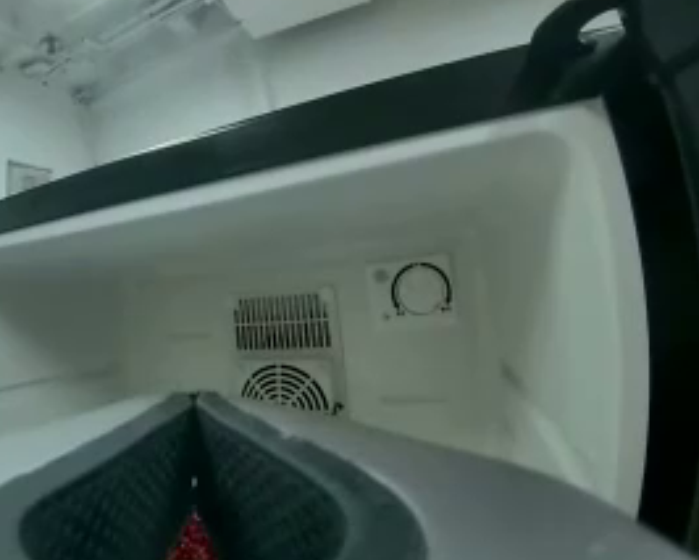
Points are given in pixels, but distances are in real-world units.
The Euclidean distance from point 256,143 to point 434,130 measures 0.060 metres.
Between point 434,130 and point 177,408, the greater distance from the camera belongs to point 434,130.
The 3D distance between point 177,408 and point 174,348 comes to 0.298 metres.
The estimated depth of point 256,143 from the camera is 0.133 metres.
The image puts point 145,374 at a depth of 0.371 metres.
The distance from point 51,88 to point 145,374 is 3.451 metres.
Checking point 153,43 against point 174,348, the farther from the camera turns out to be point 153,43.
Point 51,88 sits 2.399 metres from the camera.
